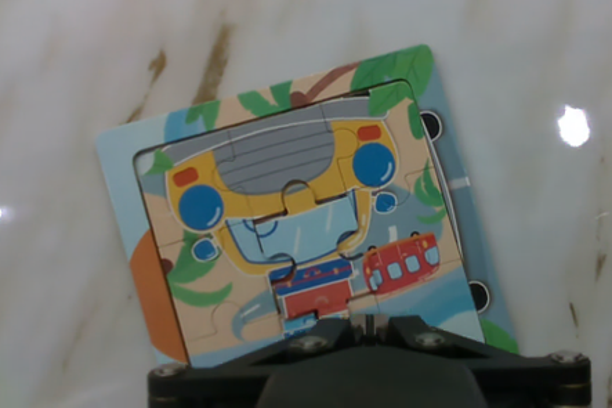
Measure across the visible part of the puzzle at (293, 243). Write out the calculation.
Actual size ~ 14.5 cm
Edge pixels: (137, 286), (471, 196)
Size in pixels = sqrt((471 - 137)**2 + (286 - 196)**2) = 346 px
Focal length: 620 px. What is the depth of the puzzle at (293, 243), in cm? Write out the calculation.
Distance from the camera = focal length * actual size / size in pixels = 620 * 14.5 / 346 = 26.0 cm
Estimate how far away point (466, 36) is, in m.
0.274
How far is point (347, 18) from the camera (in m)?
0.271
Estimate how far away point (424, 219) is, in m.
0.266
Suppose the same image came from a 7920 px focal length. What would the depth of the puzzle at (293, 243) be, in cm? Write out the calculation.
Distance from the camera = focal length * actual size / size in pixels = 7920 * 14.5 / 346 = 331.9 cm
